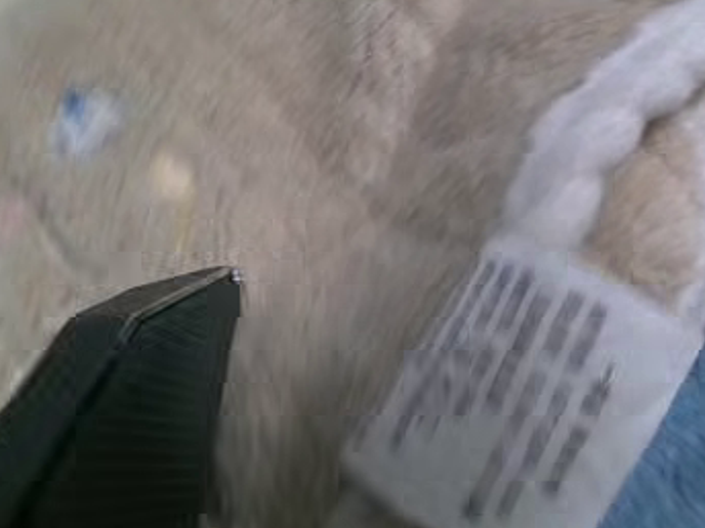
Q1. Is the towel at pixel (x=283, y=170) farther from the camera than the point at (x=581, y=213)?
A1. Yes

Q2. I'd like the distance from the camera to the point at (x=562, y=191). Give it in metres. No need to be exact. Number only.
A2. 0.09

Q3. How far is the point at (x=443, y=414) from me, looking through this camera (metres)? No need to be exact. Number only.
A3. 0.08

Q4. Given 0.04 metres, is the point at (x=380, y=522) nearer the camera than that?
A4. No

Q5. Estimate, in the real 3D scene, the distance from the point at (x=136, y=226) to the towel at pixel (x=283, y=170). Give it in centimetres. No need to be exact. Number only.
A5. 2

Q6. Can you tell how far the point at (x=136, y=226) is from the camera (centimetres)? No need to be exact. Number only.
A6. 12

